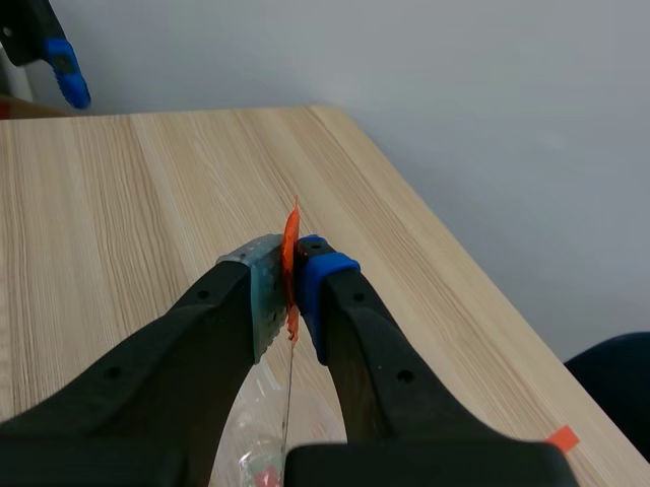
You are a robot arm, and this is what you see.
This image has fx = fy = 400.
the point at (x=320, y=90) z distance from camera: 761 millimetres.
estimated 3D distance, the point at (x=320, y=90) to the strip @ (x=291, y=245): 702 millimetres.
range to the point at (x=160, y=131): 606 millimetres.
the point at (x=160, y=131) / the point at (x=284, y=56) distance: 270 millimetres.
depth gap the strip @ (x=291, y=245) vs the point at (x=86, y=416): 69 millimetres.
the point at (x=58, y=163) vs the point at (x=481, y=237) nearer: The point at (x=58, y=163).
